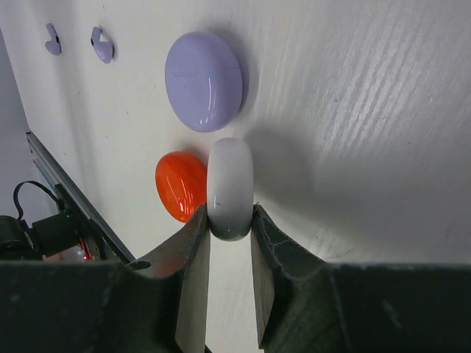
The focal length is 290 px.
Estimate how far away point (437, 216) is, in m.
0.096
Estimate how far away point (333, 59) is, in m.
0.105
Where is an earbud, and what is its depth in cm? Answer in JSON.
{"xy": [104, 48], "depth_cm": 22.2}
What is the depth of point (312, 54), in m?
0.110
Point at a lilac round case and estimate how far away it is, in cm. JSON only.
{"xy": [203, 75], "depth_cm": 13.2}
